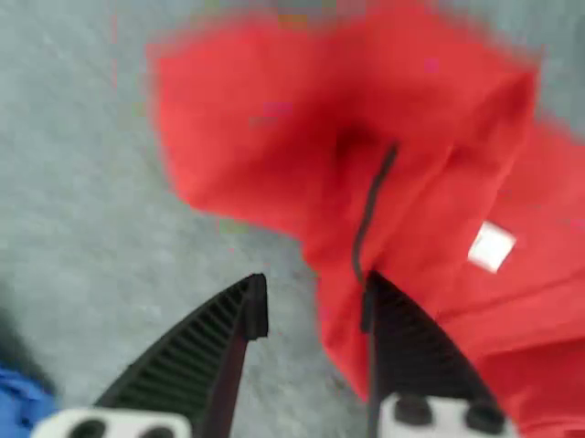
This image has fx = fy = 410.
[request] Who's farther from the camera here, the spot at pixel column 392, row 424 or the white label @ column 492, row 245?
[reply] the white label @ column 492, row 245
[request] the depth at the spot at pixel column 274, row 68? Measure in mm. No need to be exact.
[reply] 162mm
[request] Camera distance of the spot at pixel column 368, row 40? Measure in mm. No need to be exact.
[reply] 154mm
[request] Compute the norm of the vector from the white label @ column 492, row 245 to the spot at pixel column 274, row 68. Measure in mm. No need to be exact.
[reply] 111mm
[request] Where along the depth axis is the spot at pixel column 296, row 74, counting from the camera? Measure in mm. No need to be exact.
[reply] 159mm
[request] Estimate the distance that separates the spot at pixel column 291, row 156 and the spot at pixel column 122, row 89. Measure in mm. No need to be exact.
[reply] 75mm
